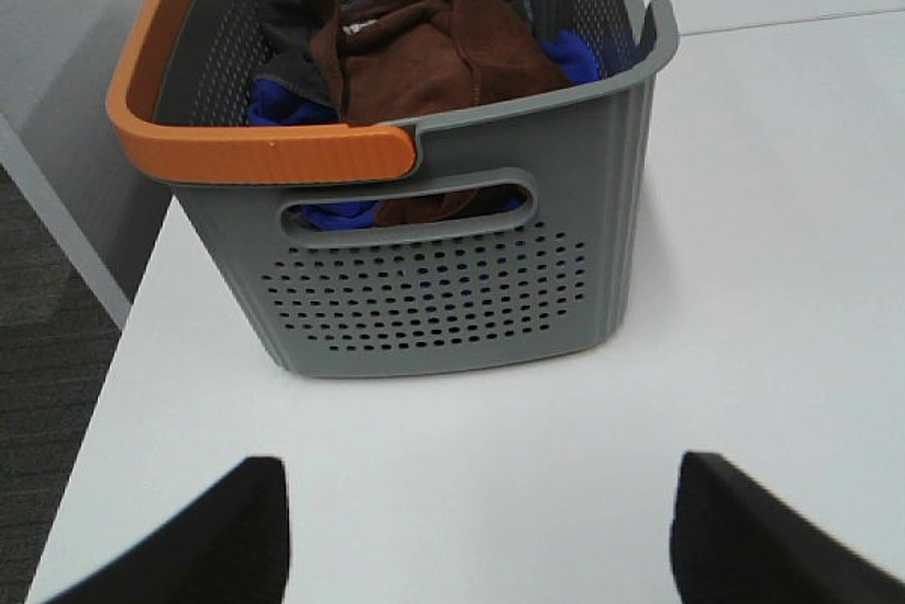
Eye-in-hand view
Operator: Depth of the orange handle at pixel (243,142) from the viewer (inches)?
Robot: 12.5 inches
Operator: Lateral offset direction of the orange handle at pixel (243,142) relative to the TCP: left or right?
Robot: left
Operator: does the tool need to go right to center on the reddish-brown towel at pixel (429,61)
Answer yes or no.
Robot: no
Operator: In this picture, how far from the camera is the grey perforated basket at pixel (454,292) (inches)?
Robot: 15.6 inches
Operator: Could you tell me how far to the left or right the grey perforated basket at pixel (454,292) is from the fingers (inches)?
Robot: left: 0.4 inches
